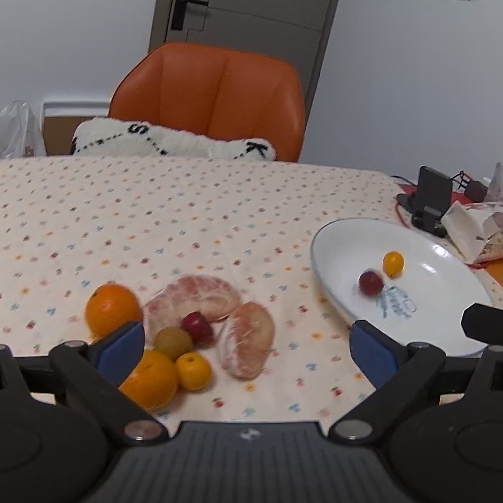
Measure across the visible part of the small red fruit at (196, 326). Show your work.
Real span ≈ 2.5 cm
Edges: (187, 314), (209, 342)
Span in pixels = √((209 − 187)² + (342 − 314)²) = 36 px
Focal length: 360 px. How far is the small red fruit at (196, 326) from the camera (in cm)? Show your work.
Depth = focal length × real span / span in pixels = 360 × 2.5 / 36 = 25.0 cm
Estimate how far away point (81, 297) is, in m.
0.274
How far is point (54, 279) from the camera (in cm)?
28.1
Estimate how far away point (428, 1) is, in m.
1.009
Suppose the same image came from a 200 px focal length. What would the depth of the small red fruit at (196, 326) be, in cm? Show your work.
Depth = focal length × real span / span in pixels = 200 × 2.5 / 36 = 13.9 cm
